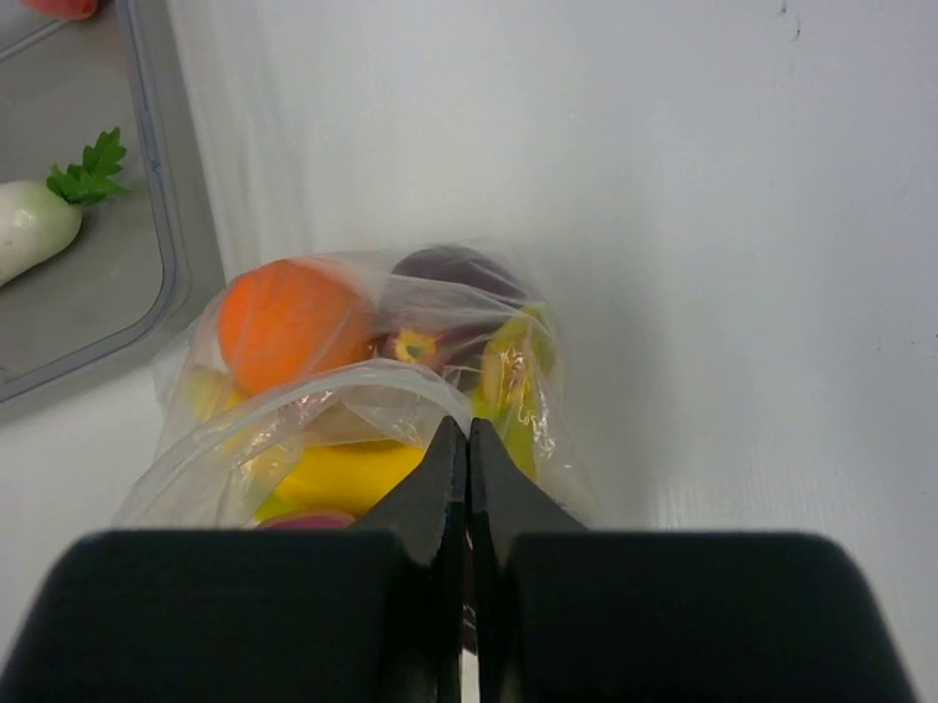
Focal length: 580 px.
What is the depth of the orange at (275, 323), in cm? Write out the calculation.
Real size: about 7.1 cm
Edges: (219, 341), (364, 296)
Apparent size = sqrt((364 - 219)^2 + (341 - 296)^2) = 152 px
Depth = focal length * real size / apparent size = 580 * 7.1 / 152 = 27.1 cm
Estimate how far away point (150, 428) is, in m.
0.396
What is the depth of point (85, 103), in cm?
46.7
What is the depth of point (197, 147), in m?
0.432
